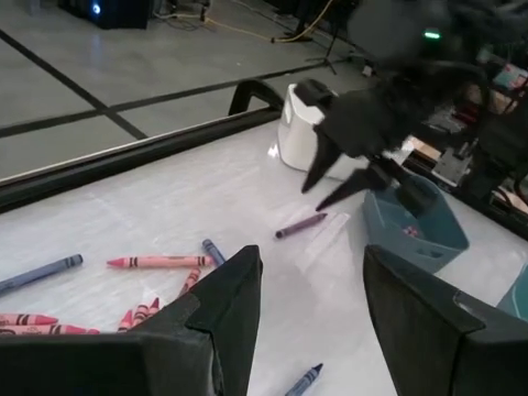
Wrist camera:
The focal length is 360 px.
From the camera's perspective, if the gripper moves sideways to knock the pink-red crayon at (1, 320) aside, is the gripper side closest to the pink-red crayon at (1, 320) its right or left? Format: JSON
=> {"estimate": "left"}
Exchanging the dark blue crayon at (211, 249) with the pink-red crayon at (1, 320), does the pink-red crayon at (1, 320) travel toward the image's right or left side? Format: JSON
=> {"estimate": "right"}
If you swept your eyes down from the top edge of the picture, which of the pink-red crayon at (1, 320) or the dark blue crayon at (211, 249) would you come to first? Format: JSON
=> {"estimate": "the dark blue crayon"}
